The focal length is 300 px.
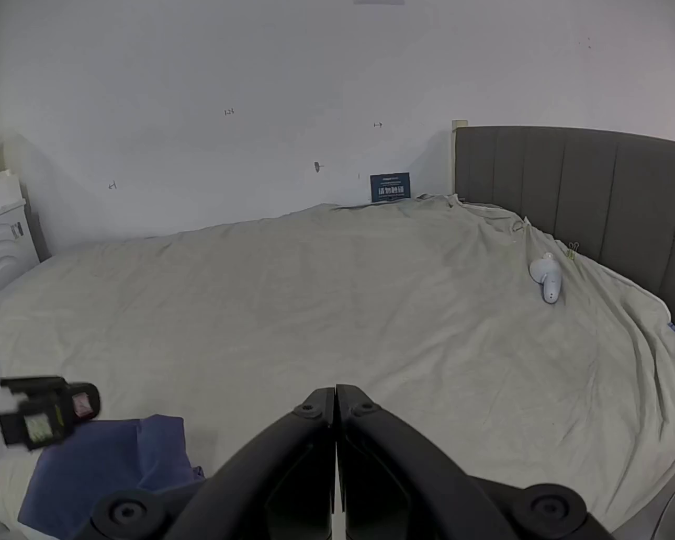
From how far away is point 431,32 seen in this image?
3.202 ft

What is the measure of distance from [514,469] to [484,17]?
1.636 meters

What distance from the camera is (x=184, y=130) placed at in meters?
1.062

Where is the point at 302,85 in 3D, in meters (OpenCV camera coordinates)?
(-0.145, -0.745, 1.047)

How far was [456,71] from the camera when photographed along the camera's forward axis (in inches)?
41.65

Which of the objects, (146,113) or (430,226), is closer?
(430,226)

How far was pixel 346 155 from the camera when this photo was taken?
118.4cm

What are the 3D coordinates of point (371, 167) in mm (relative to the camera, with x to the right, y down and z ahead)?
(146, -438, 1213)

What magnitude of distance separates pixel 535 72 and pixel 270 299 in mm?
1615

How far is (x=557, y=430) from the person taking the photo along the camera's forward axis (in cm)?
24.2

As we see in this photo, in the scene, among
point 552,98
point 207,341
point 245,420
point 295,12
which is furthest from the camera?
point 552,98

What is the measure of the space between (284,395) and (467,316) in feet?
0.988

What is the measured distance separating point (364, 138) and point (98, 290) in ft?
3.642

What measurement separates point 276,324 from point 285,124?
928 mm

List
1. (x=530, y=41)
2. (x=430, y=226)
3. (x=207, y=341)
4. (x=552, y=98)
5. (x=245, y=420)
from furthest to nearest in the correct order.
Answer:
(x=552, y=98), (x=530, y=41), (x=430, y=226), (x=207, y=341), (x=245, y=420)

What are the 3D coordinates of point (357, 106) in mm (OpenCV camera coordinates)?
(80, -672, 1104)

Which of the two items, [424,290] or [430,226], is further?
[430,226]

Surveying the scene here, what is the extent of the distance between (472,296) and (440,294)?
5.8cm

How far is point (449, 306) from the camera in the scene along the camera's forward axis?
475mm

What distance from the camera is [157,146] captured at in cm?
107.2

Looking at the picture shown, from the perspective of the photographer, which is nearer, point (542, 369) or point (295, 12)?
point (542, 369)

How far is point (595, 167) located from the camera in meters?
0.434

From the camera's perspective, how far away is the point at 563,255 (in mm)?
515
